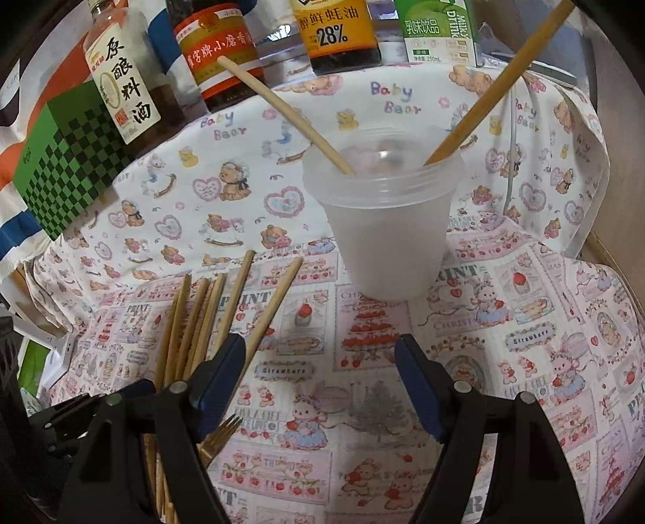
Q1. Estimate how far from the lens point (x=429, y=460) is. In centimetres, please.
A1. approximately 9.5 cm

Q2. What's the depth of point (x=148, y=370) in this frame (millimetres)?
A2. approximately 184 mm

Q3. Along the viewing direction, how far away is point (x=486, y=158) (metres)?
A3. approximately 0.166 m

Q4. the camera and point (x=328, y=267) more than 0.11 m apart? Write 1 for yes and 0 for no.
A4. 1

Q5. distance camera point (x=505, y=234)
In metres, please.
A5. approximately 0.177 m

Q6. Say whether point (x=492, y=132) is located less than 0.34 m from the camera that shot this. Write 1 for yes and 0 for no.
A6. 1

